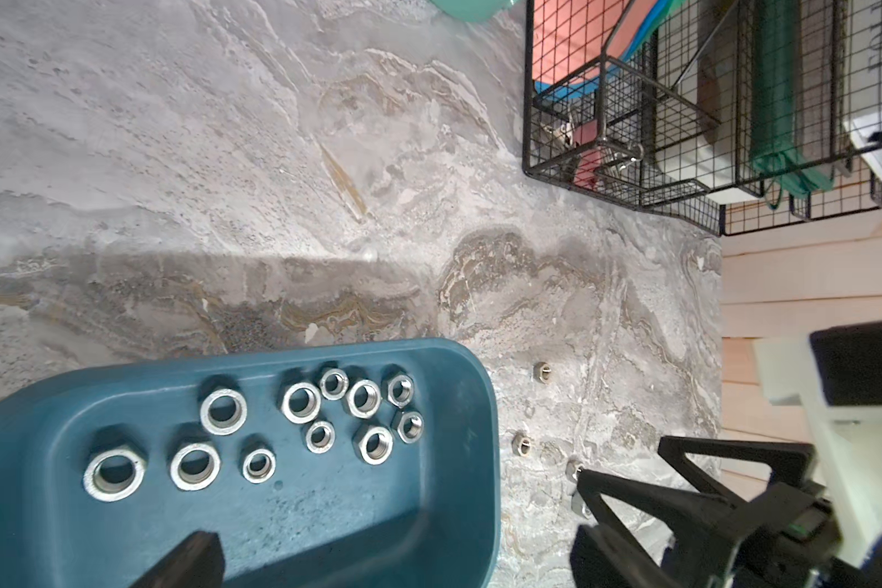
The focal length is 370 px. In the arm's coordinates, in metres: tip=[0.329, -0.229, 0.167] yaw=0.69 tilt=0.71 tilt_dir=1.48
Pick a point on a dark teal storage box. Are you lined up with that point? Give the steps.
Dark teal storage box: pixel (360, 549)
Going straight down, the gripper lands at: (269, 422)
Error right in the picture ≈ 0.060 m
Error up in the picture ≈ -0.089 m
Picture right, in the arm's axes = (cos(yaw), sin(yaw)) = (cos(0.69), sin(0.69)) = (0.771, 0.637)
Picture up, in the arm's axes = (-sin(yaw), cos(yaw)) = (-0.637, 0.771)
Move = error right × picture right + error up × picture up = 0.060 × (0.771, 0.637) + (-0.089) × (-0.637, 0.771) = (0.103, -0.030) m
Target = tip + move = (0.329, -0.229) + (0.103, -0.030) = (0.432, -0.259) m
Distance to move = √(0.103² + (-0.030)²) = 0.107 m
Lined up (within 0.02 m)? 0.107 ≥ 0.02, so no
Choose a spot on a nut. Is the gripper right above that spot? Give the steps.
Nut: pixel (109, 486)
Going straight down, the gripper lands at: (269, 422)
Error right in the picture ≈ -0.077 m
Error up in the picture ≈ -0.021 m
Picture right, in the arm's axes = (cos(yaw), sin(yaw)) = (cos(0.69), sin(0.69)) = (0.771, 0.637)
Picture up, in the arm's axes = (-sin(yaw), cos(yaw)) = (-0.637, 0.771)
Move = error right × picture right + error up × picture up = -0.077 × (0.771, 0.637) + (-0.021) × (-0.637, 0.771) = (-0.046, -0.065) m
Target = tip + move = (0.329, -0.229) + (-0.046, -0.065) = (0.283, -0.294) m
Distance to move = √((-0.046)² + (-0.065)²) = 0.080 m
Lined up (within 0.02 m)? 0.080 ≥ 0.02, so no
